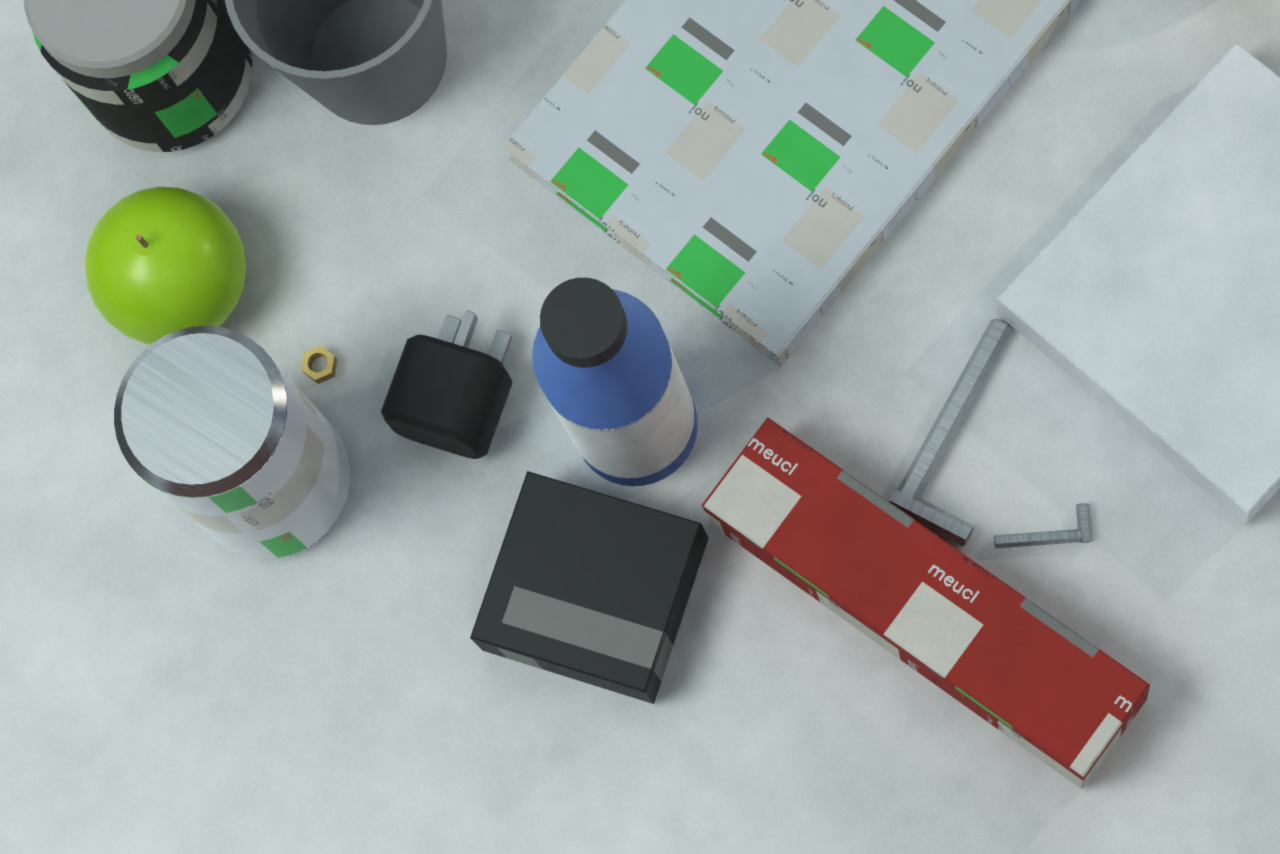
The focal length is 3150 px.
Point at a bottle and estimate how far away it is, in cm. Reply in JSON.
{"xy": [614, 382], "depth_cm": 114.6}
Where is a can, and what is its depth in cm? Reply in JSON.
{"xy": [232, 442], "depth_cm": 116.6}
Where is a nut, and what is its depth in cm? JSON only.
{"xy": [314, 355], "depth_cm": 129.5}
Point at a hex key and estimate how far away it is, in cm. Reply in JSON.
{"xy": [944, 437], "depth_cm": 125.1}
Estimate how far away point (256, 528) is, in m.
1.224
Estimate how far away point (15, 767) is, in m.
1.273
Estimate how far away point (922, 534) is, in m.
1.212
